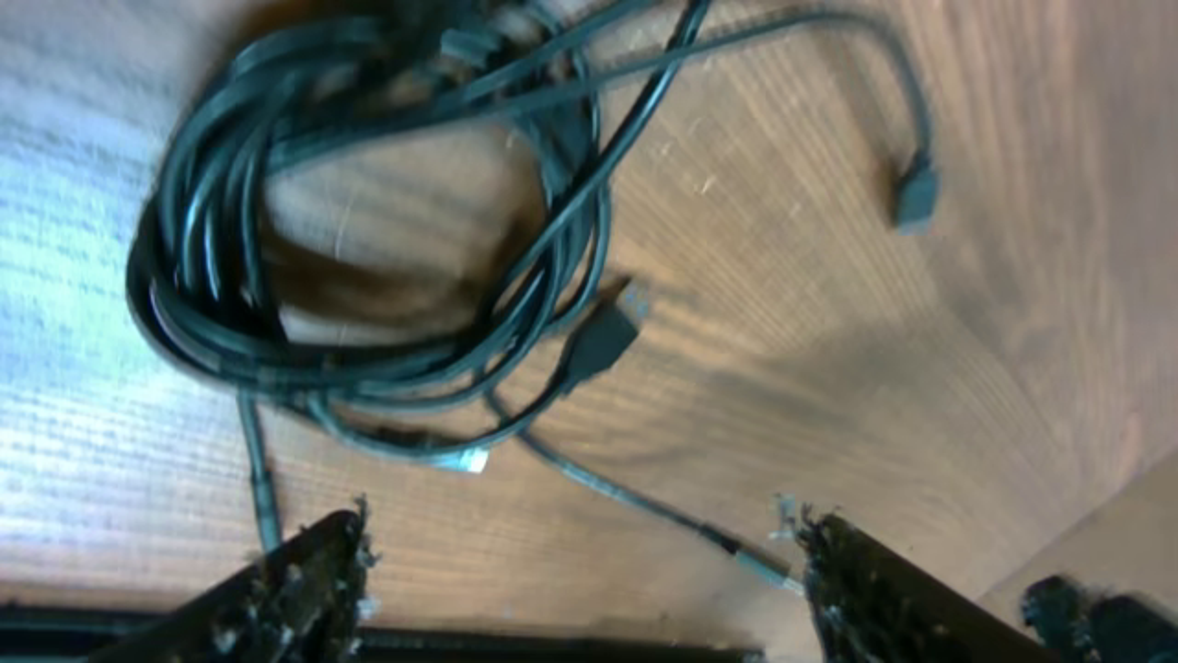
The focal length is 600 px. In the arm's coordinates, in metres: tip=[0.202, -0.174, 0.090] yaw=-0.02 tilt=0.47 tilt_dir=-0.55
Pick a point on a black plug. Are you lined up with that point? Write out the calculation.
Black plug: pixel (917, 186)
Spot straight below the gripper: (442, 237)
Offset right in the image ≈ 0.179 m
Offset up in the image ≈ -0.014 m (measured in the arm's xy plane; from this camera angle, the point appears above the landing spot)
Image right, in the arm's axes = (cos(yaw), sin(yaw)) = (cos(-0.02), sin(-0.02)) = (1.000, -0.020)
Image up, in the arm's axes = (-sin(yaw), cos(yaw)) = (0.020, 1.000)
Move = offset right × image right + offset up × image up = 0.179 × (1.000, -0.020) + (-0.014) × (0.020, 1.000) = (0.179, -0.018) m
Target = tip + move = (0.202, -0.174) + (0.179, -0.018) = (0.381, -0.192) m
Length of the move = √(0.179² + (-0.018)²) = 0.180 m
Lined up (within 0.02 m)? 0.180 ≥ 0.02, so no
